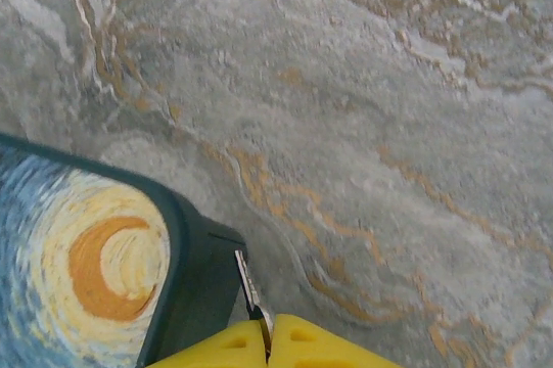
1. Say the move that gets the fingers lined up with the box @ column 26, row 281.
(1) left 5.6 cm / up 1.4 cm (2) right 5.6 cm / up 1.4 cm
(1) left 5.6 cm / up 1.4 cm
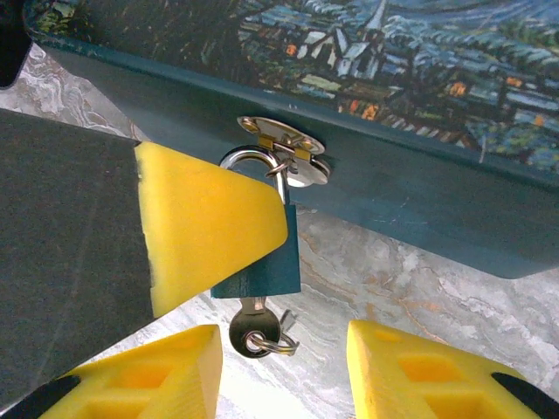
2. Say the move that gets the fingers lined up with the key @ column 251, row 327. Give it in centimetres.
Left 0.8 cm / up 0.9 cm
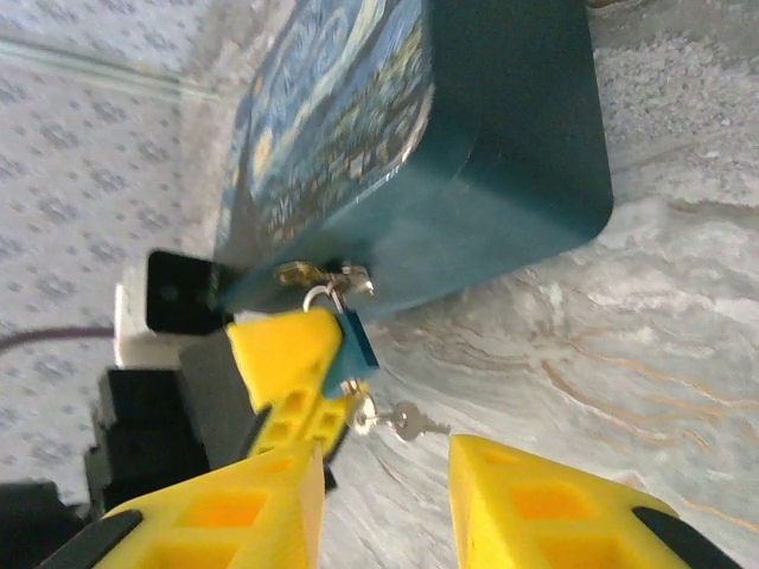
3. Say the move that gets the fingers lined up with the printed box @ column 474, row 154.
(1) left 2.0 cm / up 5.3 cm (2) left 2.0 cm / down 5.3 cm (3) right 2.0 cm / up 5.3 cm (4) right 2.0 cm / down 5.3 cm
(3) right 2.0 cm / up 5.3 cm
